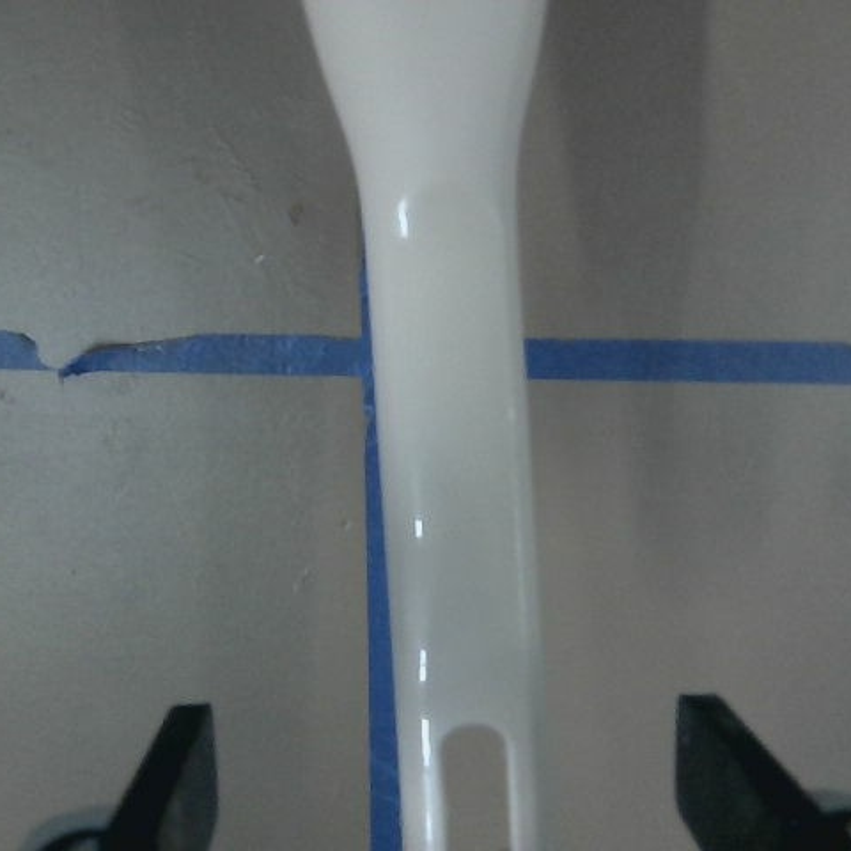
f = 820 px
Q1. Say how far the tool tip is from the brush handle near [429, 78]. Answer in a sentence.
A1. It measures 0.116 m.

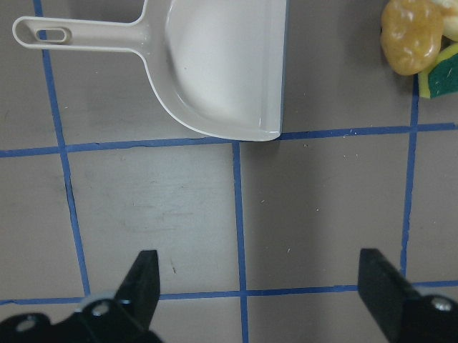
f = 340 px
Q2. Say how far the tool tip is from the dustpan near [210, 53]. Answer in a sentence.
A2. It measures 0.332 m.

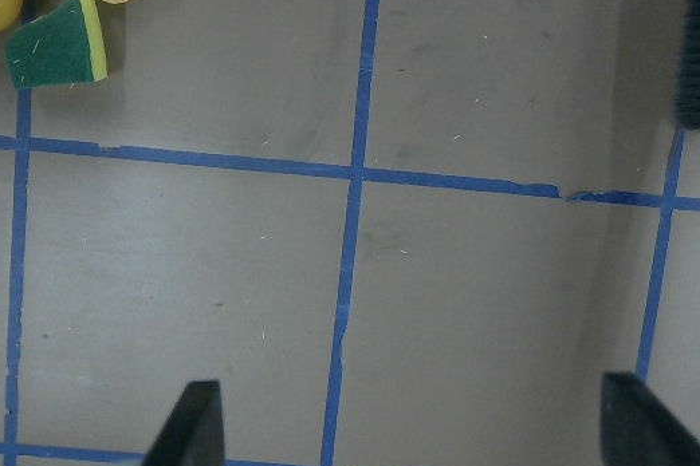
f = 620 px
Q3. Say how far the tool tip is from the sponge near [58, 50]. Answer in a sentence.
A3. It measures 0.361 m.

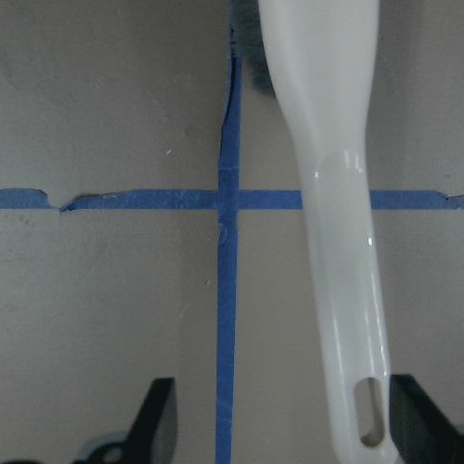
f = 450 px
Q4. Say how far the tool tip is from the brush handle near [319, 43]. Answer in a sentence.
A4. It measures 0.136 m.

